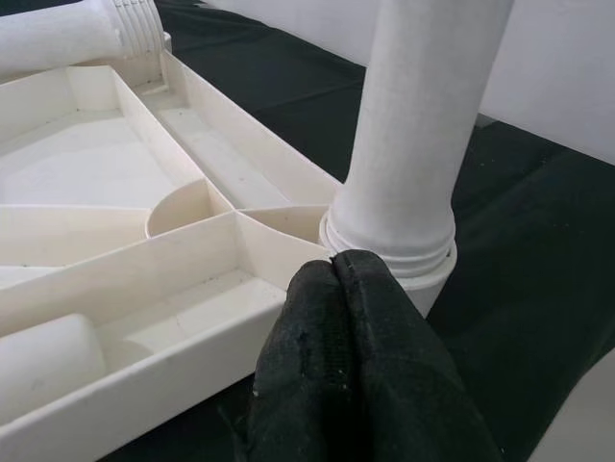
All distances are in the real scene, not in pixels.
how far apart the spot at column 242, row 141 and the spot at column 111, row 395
It comes to 0.178 m.
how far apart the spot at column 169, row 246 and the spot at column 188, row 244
It comes to 0.008 m.
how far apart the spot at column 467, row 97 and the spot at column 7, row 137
It comes to 0.279 m.
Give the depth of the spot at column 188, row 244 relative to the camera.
Maybe 0.151 m.
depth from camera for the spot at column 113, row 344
Estimated at 0.142 m.
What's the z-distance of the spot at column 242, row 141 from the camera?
0.244 m, roughly.
